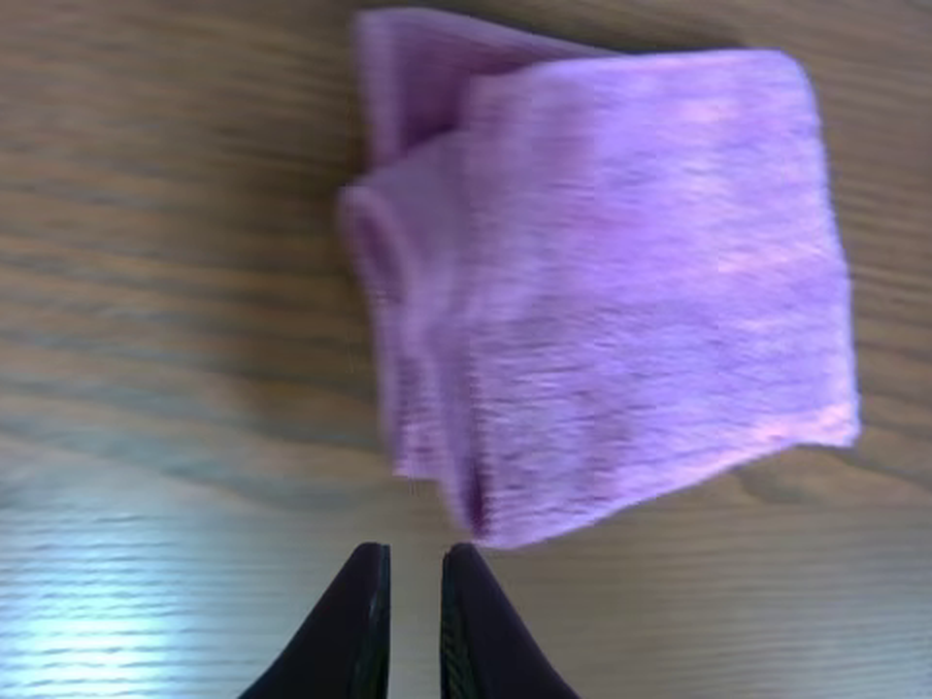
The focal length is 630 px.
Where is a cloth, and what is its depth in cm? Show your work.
Location: (587, 220)
Opposite edges: (556, 42), (641, 500)
Apparent span = sqrt((641 - 556)^2 + (500 - 42)^2) = 466 px
Physical span: about 13.0 cm
Distance = focal length * physical span / apparent span = 630 * 13.0 / 466 = 17.6 cm
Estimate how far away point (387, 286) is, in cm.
16.2
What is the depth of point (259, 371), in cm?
18.3
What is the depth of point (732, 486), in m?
0.226
